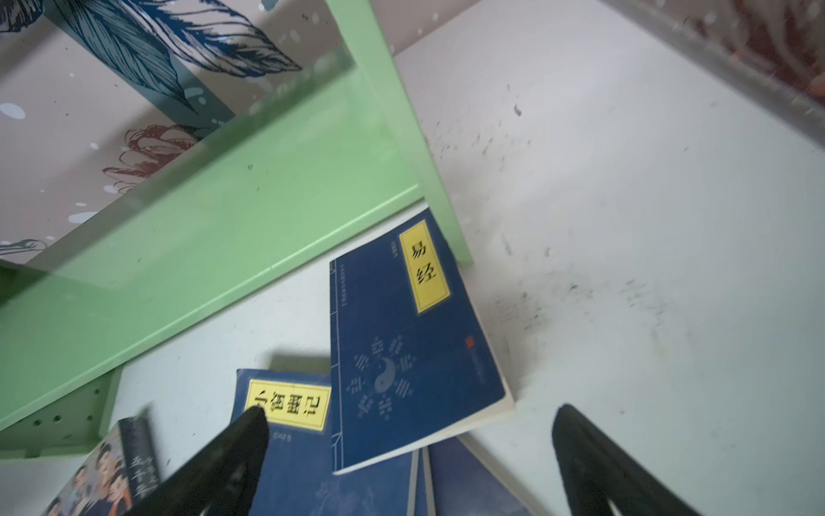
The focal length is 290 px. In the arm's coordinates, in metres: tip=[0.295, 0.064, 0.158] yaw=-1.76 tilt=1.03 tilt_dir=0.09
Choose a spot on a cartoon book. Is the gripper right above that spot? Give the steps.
Cartoon book: at (299, 486)
Where the gripper would land: (477, 420)
Offset right in the image ≈ -0.145 m
Offset up in the image ≈ -0.040 m
Image right, in the arm's axes = (cos(yaw), sin(yaw)) = (cos(-1.76), sin(-1.76)) = (-0.188, -0.982)
Image up, in the arm's axes = (-sin(yaw), cos(yaw)) = (0.982, -0.188)
Move = offset right · image right + offset up · image up = -0.145 · (-0.188, -0.982) + (-0.040) · (0.982, -0.188) = (-0.012, 0.150) m
New position = tip + move = (0.295, 0.064) + (-0.012, 0.150) = (0.283, 0.214) m
Distance to move = √((-0.012)² + 0.150²) = 0.150 m
Lined up (within 0.02 m)? 0.150 ≥ 0.02, so no
